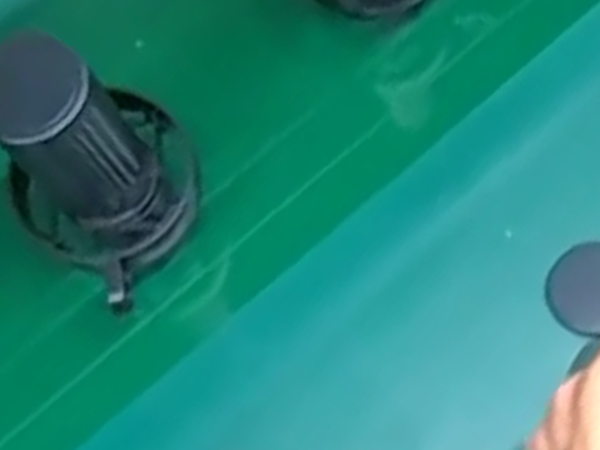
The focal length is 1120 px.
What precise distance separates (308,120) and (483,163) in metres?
0.143

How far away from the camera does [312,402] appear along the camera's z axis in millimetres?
603

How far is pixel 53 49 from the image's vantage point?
1.686ft

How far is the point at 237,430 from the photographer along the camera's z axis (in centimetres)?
60.2

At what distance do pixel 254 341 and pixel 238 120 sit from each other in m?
0.167

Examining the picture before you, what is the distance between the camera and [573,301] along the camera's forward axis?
0.605 metres

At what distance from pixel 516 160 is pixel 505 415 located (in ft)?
0.479

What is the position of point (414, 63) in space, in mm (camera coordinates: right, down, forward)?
(79, -111, 772)

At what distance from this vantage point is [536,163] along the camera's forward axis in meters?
0.633

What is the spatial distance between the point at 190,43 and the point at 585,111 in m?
0.248

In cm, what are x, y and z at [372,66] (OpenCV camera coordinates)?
(4.8, -10.4, 74.3)

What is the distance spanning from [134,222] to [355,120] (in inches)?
7.72

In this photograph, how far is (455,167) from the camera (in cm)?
63.3

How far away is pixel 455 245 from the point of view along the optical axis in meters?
0.622

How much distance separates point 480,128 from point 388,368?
147mm

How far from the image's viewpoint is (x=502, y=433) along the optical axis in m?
0.590

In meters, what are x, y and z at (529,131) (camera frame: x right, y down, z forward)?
(0.132, -0.054, 0.638)

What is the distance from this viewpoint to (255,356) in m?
0.614
